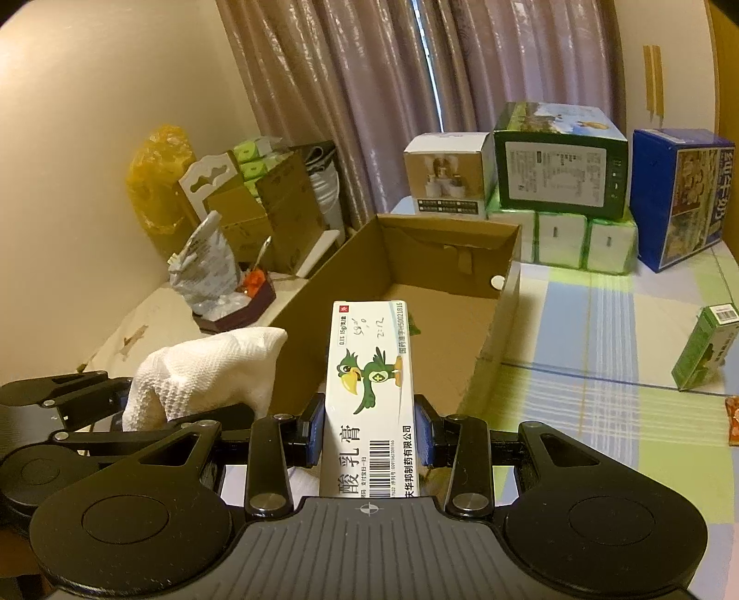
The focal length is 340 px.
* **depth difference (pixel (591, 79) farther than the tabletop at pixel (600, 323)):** 0.507 m
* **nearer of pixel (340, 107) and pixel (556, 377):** pixel (556, 377)
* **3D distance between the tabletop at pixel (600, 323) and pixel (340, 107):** 1.494 m
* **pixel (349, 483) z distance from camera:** 0.113 m
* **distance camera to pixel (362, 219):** 1.809 m
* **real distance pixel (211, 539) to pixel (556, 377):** 0.416 m
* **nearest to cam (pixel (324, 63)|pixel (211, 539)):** pixel (211, 539)
